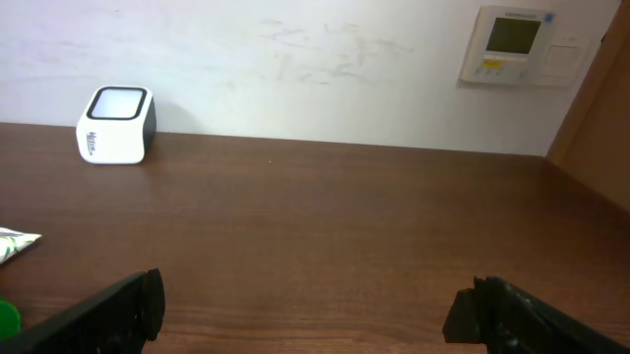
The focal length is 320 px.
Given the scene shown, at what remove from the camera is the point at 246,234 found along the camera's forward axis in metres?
0.374

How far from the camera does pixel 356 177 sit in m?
0.522

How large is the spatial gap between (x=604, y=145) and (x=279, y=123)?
1.926 ft

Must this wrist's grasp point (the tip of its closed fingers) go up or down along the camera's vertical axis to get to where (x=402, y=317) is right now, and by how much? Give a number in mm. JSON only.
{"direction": "down", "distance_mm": 95}

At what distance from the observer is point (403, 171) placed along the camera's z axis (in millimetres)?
556

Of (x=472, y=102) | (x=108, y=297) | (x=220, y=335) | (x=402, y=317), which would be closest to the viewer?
(x=108, y=297)

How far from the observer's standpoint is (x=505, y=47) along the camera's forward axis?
561 mm

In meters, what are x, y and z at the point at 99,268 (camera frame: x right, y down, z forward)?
(-0.207, 0.091, 0.309)

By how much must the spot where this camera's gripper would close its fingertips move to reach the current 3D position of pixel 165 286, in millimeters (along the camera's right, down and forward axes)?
(-137, 69, 204)

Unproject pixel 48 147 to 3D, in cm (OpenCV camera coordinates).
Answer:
(-43.0, -4.5, 51.6)

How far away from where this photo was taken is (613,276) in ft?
1.202

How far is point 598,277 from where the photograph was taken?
14.26 inches

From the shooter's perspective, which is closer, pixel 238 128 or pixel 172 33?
pixel 172 33

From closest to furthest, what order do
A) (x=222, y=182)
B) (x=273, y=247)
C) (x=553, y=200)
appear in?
(x=273, y=247) → (x=222, y=182) → (x=553, y=200)

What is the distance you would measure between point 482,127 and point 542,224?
0.838 feet

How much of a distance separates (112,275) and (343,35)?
48.1 centimetres

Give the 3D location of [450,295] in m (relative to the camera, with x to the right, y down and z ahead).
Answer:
(0.139, 0.121, 0.320)

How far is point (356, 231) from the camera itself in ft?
1.307

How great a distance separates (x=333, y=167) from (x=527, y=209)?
30.5cm

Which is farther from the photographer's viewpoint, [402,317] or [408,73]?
[408,73]

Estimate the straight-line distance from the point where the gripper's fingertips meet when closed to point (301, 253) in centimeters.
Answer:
26.5

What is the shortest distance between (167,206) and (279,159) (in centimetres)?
20.7

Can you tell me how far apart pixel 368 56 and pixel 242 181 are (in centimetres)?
31.2

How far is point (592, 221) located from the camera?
46.9cm

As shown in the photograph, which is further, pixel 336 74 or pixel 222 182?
pixel 336 74

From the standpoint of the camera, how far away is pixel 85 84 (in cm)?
56.2

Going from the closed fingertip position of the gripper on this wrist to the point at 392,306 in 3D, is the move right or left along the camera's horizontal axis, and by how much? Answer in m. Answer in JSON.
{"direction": "right", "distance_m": 0.076}
